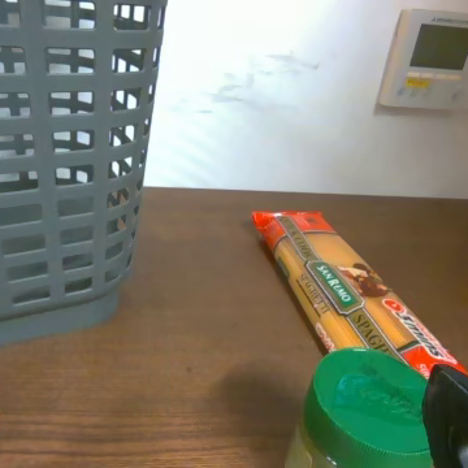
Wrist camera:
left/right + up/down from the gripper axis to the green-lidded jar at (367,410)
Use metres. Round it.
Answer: right 0.08, then down 0.09
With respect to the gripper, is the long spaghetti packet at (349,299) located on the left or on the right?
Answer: right
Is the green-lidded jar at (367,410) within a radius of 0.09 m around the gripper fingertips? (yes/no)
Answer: no
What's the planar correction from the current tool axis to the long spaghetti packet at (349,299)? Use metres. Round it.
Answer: right 0.12, then down 0.13
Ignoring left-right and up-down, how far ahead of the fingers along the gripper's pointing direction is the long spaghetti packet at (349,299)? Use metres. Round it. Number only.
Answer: 0.24
